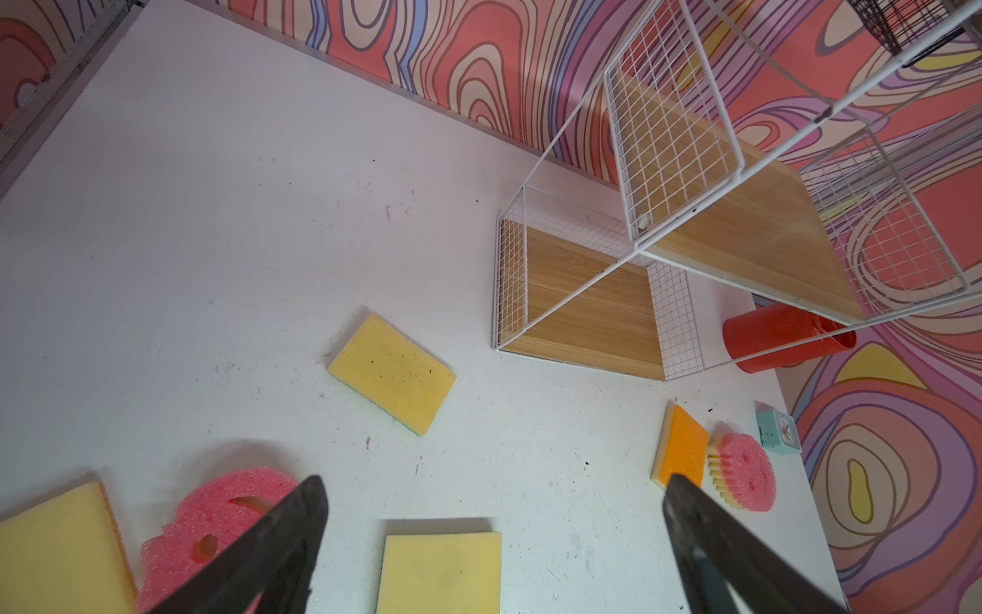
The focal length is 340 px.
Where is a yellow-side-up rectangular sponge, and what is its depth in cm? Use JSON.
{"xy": [383, 365], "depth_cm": 35.3}
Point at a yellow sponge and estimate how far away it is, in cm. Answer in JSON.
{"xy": [441, 572], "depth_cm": 31.0}
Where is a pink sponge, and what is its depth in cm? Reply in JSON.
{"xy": [741, 469], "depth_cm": 49.9}
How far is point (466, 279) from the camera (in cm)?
46.0
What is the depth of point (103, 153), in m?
0.333
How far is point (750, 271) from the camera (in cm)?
28.5
